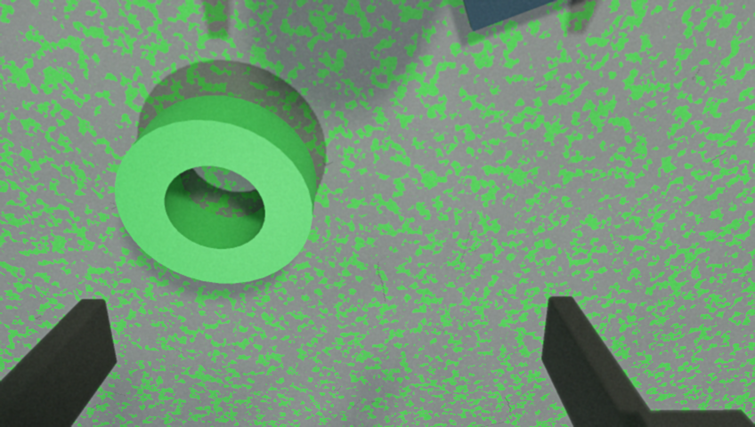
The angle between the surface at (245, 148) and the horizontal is 0°.
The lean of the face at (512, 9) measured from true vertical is 90°.
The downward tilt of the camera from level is 56°.
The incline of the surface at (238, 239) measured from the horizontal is 90°.
